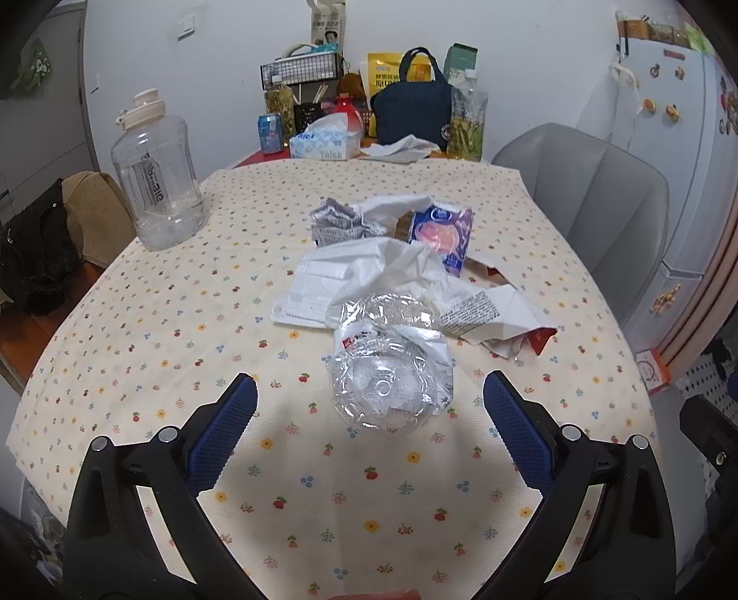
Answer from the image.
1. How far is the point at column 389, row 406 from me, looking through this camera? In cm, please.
15.8 cm.
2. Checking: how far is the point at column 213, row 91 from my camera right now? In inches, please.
30.3 in.
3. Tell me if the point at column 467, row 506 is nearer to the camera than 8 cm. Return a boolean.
False
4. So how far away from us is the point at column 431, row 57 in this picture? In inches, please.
23.2 in.
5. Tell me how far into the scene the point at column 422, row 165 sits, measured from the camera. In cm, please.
52.6 cm.
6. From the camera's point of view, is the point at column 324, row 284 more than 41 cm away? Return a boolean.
False
